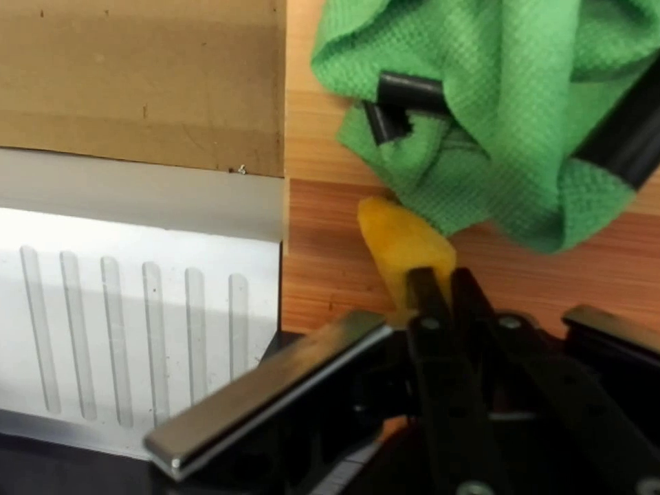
Depth check: is the spot near (405, 237) in front of pixel (404, 43) from the camera's point of view?
Answer: No.
Say which is nearer to the lens: pixel (129, 260) or pixel (38, 28).
Answer: Pixel (129, 260) is nearer.
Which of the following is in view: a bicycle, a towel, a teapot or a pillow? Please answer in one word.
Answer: Towel
From where this photo was taken, how far away is pixel (637, 173)? Roughly is fine.
Answer: 11 centimetres.
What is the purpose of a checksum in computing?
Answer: A checksum is used to detect errors in data that has been stored or transmitted.
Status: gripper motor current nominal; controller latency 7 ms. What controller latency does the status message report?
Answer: 7 ms
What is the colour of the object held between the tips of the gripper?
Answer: Yellow
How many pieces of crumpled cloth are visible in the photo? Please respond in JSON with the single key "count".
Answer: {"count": 1}
